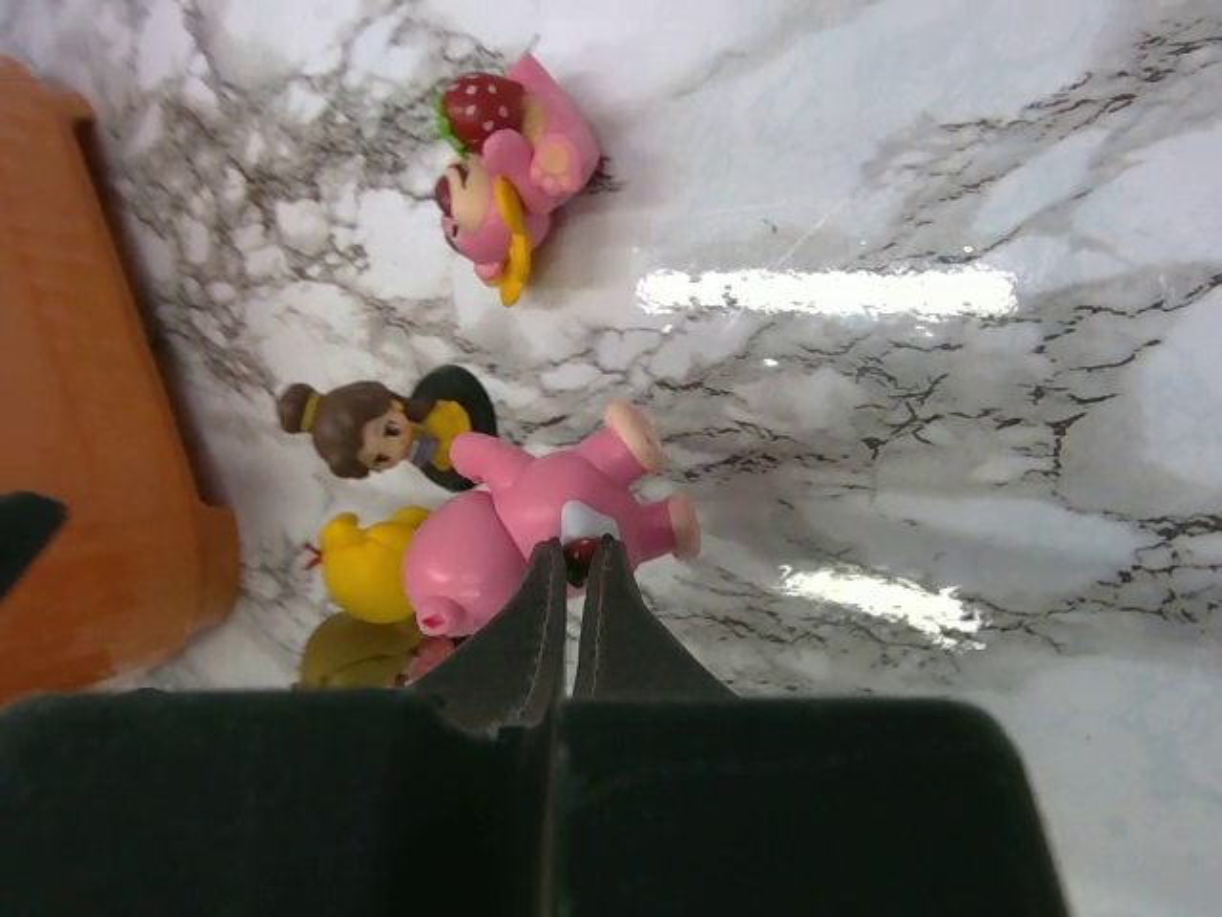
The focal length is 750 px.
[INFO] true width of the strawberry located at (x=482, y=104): 2.2 cm
